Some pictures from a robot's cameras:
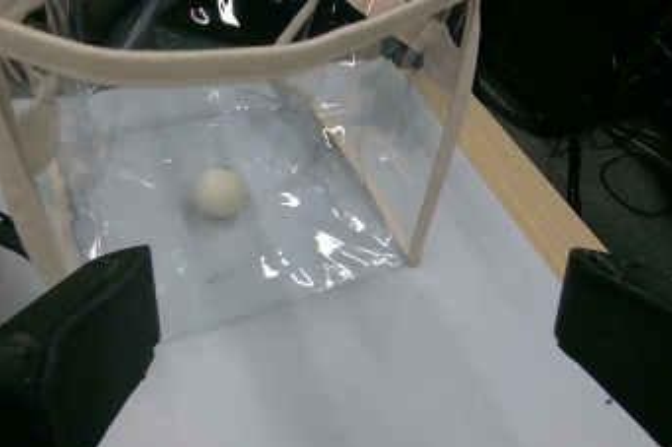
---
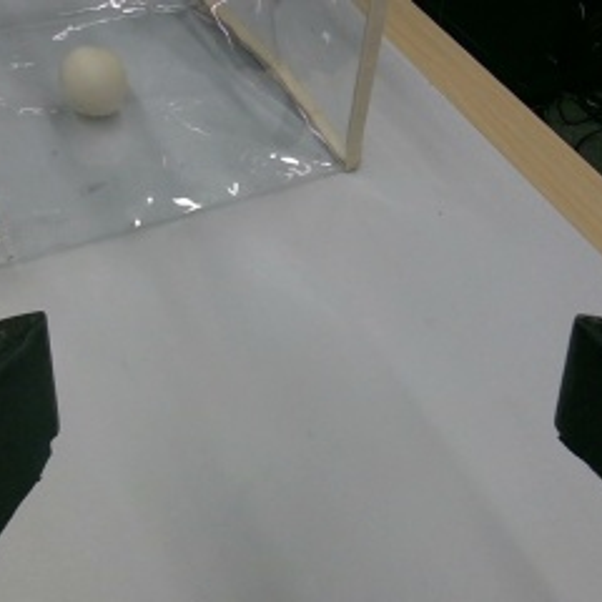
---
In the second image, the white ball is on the left.
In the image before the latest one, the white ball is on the left.
